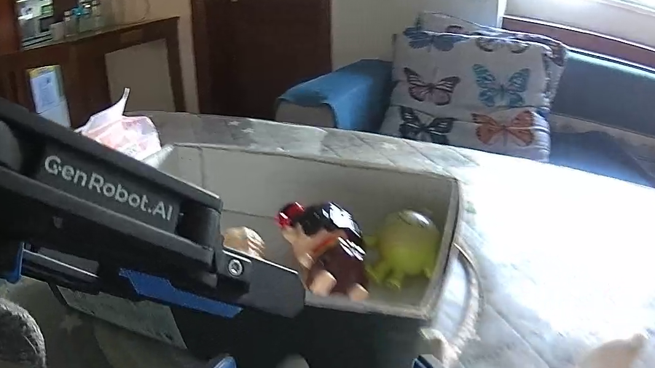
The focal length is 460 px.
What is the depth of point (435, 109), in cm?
154.1
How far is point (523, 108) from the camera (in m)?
1.44
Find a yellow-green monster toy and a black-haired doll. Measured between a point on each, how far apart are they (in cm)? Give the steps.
Yellow-green monster toy: pixel (407, 241), depth ~ 33.0 cm
Black-haired doll: pixel (325, 239), depth ~ 31.0 cm
Offset across the image ~ 6.0 cm
Depth offset = 33.0 - 31.0 = 2.0 cm
Total distance = sqrt(offset across the image**2 + depth offset**2) = sqrt(6.0**2 + 2.0**2) = 6.3 cm
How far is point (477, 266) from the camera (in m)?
0.35
